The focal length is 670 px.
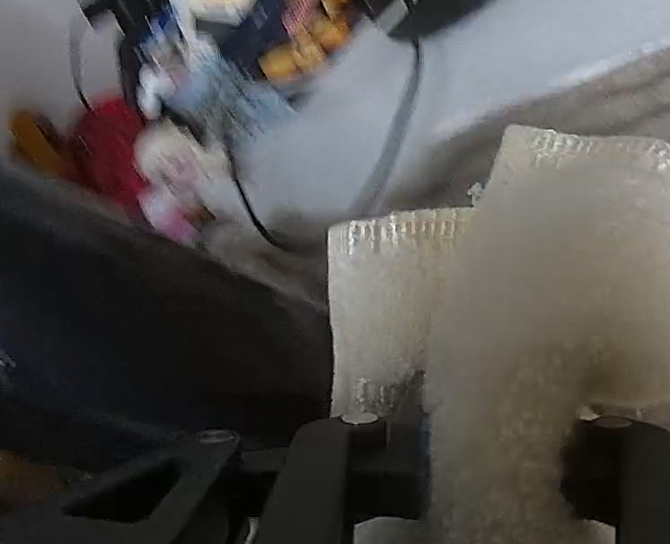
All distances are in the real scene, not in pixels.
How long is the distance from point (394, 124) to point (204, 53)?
19.6 cm

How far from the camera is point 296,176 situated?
1.442 feet

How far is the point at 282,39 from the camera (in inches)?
18.49

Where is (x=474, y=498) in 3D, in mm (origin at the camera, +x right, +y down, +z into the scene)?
(19, 32, 89)

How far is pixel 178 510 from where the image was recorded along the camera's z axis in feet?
0.240

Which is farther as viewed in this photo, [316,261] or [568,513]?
[316,261]

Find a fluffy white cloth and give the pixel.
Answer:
(583, 289)

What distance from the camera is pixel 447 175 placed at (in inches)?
11.39

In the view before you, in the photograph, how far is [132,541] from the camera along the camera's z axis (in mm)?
65

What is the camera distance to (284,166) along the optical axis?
466mm

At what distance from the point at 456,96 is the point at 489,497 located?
0.274 metres

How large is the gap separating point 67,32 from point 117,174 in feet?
0.691

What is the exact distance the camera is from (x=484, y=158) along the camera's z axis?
274 millimetres

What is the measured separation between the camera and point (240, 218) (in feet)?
1.535

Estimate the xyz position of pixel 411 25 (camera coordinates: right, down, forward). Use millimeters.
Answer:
(42, -147, 380)

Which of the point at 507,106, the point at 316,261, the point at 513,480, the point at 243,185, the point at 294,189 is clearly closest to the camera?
the point at 513,480

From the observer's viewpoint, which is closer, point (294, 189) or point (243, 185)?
point (294, 189)

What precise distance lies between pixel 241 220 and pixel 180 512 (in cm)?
40.1
